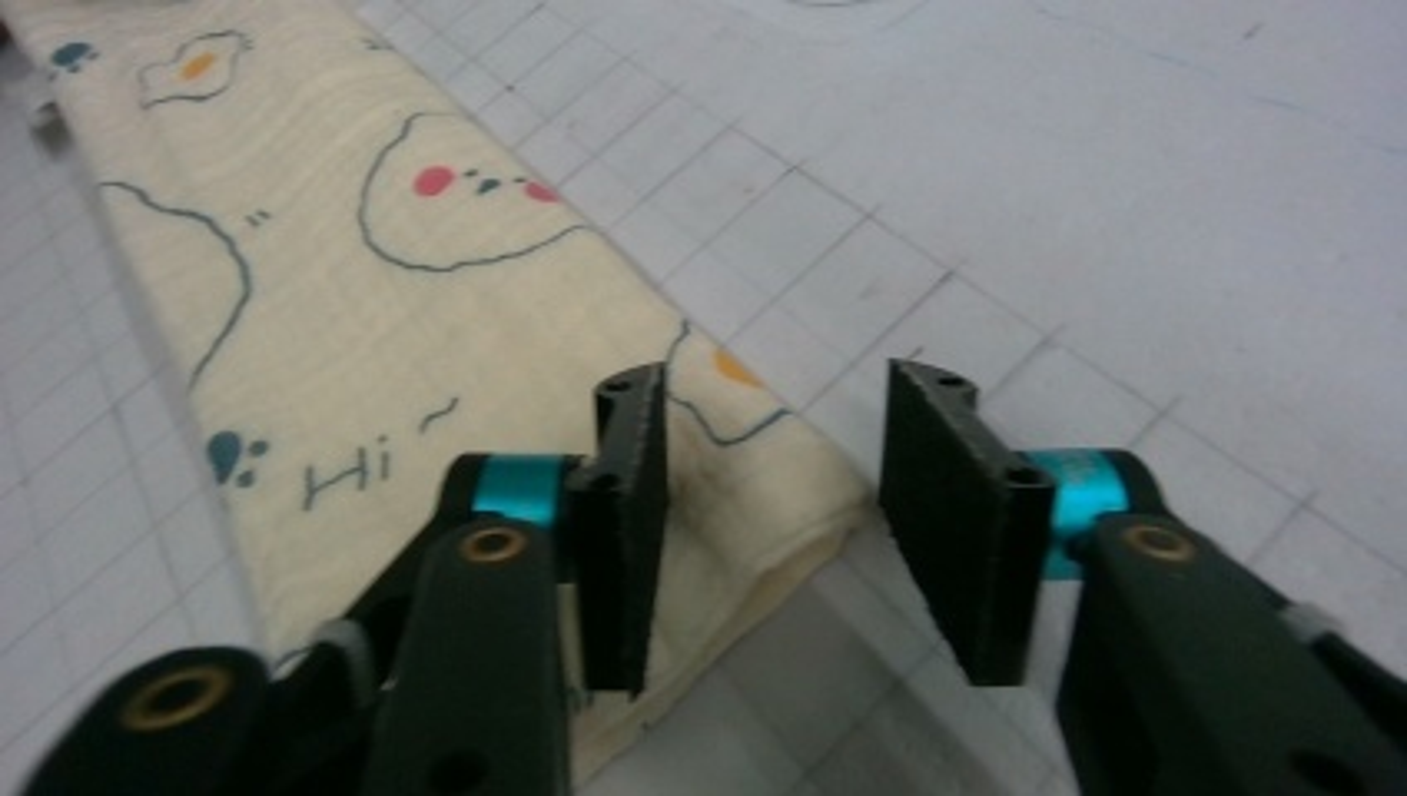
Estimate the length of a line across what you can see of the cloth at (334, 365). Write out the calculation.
Actual span ≈ 7.4 cm
Endpoints: (223, 487), (517, 167)
Span in the image = √((517 - 223)² + (487 - 167)²) = 435 px
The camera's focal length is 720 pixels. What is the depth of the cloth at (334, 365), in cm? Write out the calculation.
Depth = focal length × actual span / span in the image = 720 × 7.4 / 435 = 12.2 cm
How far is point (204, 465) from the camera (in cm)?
14.8
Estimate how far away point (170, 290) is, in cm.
14.7
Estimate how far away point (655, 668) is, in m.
0.095
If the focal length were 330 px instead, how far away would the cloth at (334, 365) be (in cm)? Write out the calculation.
Depth = focal length × actual span / span in the image = 330 × 7.4 / 435 = 5.6 cm
